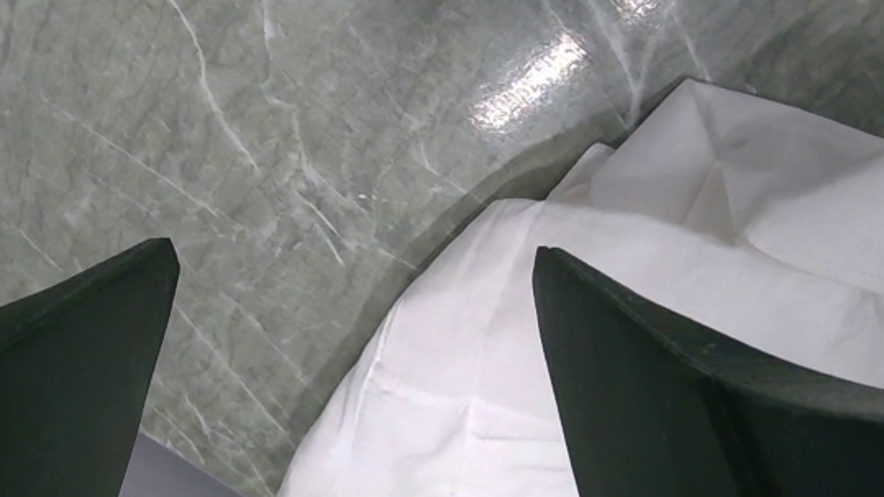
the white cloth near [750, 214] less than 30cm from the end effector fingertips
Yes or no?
yes
